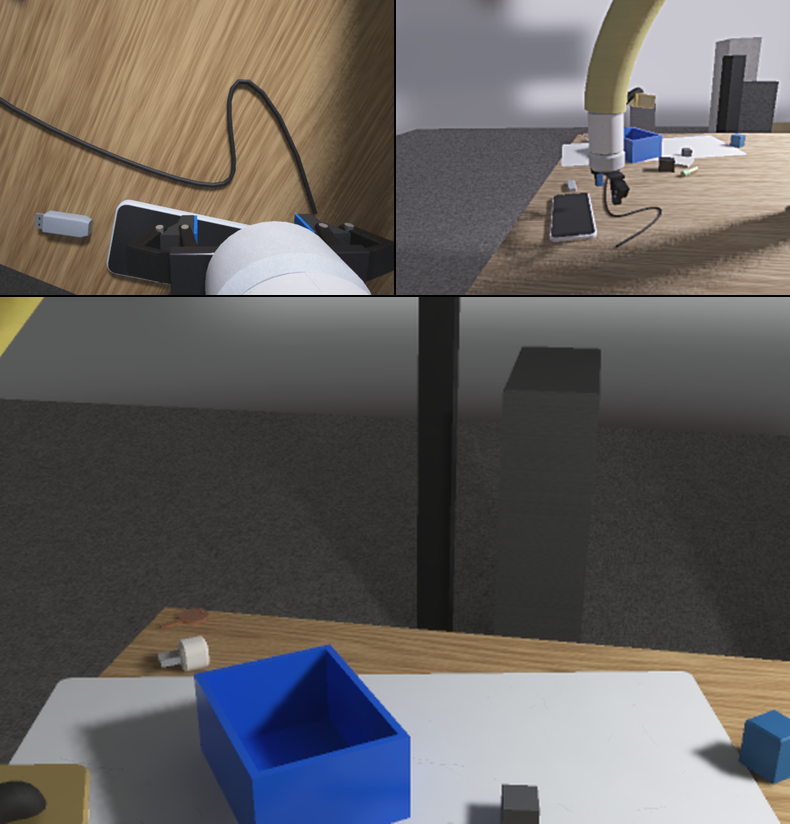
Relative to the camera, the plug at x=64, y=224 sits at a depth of 189 mm.
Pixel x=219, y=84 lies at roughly 180 mm from the camera.
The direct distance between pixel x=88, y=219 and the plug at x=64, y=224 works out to 20 mm.
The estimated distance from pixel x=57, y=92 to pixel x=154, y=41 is 94 mm.
